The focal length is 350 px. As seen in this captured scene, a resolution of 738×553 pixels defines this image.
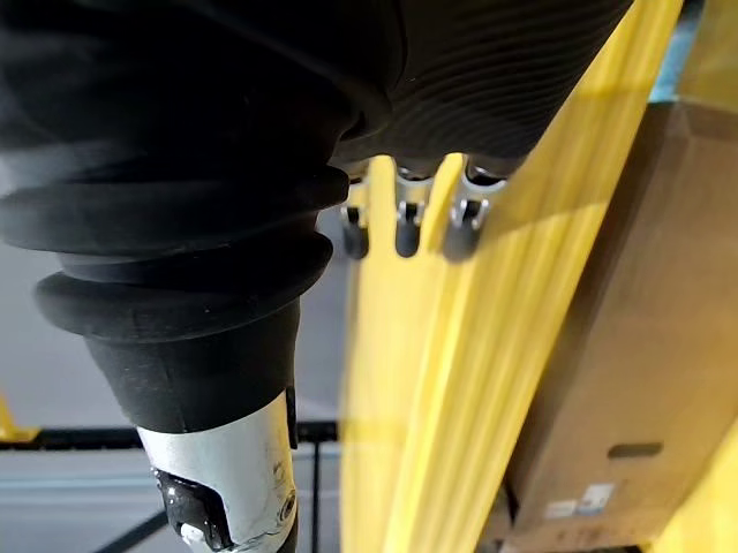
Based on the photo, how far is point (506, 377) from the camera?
0.555 feet

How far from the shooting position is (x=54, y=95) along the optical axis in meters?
0.036

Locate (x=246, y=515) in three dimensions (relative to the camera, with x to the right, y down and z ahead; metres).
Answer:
(-0.023, 0.044, 0.069)

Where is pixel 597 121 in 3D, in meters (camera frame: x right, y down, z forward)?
(0.082, -0.060, 0.120)

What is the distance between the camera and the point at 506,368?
0.166m

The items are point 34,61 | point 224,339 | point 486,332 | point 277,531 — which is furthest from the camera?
point 486,332

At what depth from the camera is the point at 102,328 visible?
0.049 metres

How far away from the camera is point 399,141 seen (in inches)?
3.06

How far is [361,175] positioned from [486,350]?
95 mm

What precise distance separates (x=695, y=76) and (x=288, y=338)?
0.237 metres

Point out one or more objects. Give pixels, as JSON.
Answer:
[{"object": "cardboard box", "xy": [624, 346]}]

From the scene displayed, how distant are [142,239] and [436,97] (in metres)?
0.056

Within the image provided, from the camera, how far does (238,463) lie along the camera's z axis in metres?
0.066

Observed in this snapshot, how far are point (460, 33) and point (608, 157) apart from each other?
0.355 feet

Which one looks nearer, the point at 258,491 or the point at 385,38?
the point at 385,38

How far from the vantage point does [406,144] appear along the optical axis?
7.9cm

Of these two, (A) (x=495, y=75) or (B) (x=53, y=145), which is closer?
(B) (x=53, y=145)

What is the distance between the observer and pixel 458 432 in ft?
0.597
